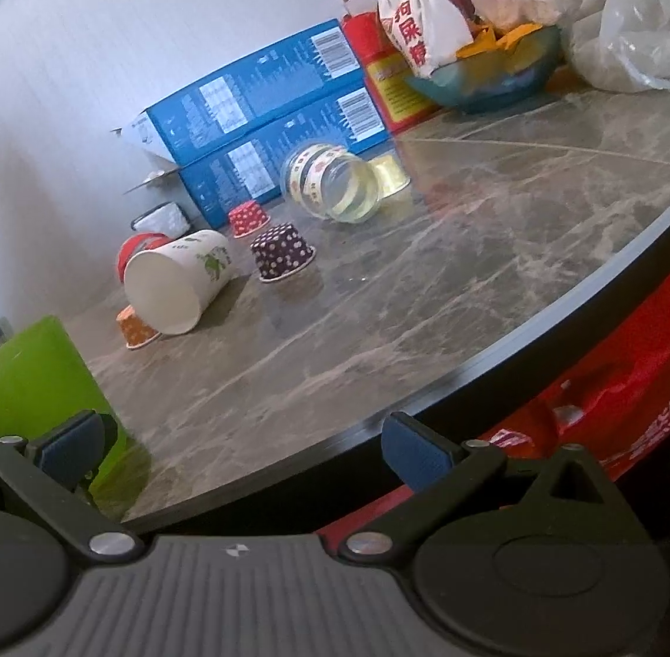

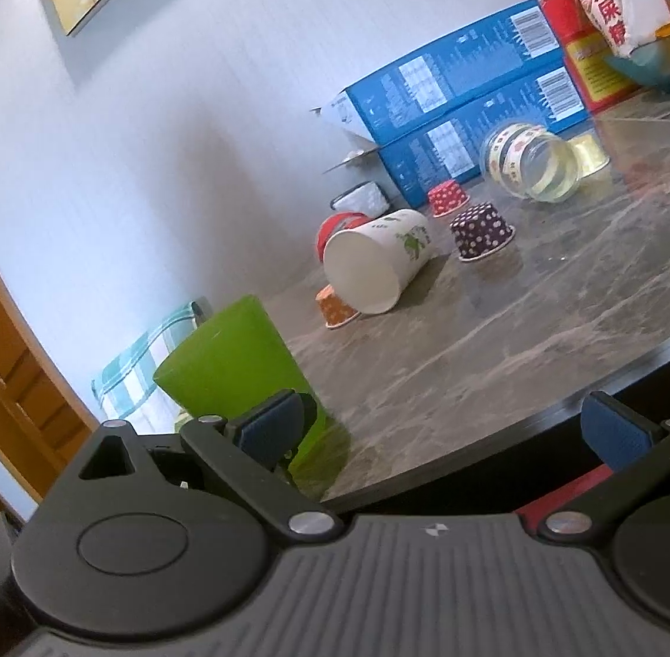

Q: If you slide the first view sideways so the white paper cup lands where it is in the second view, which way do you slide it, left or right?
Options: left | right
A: right
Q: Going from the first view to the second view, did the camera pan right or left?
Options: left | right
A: left
